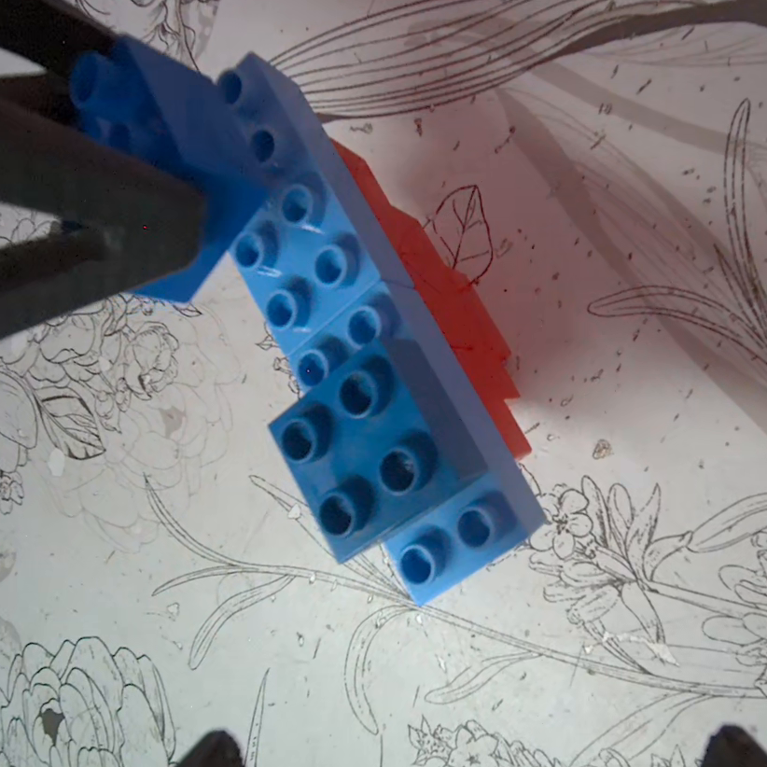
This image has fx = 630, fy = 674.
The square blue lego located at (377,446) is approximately 34 millimetres in width.
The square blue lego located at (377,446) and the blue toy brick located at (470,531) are 26 millimetres apart.
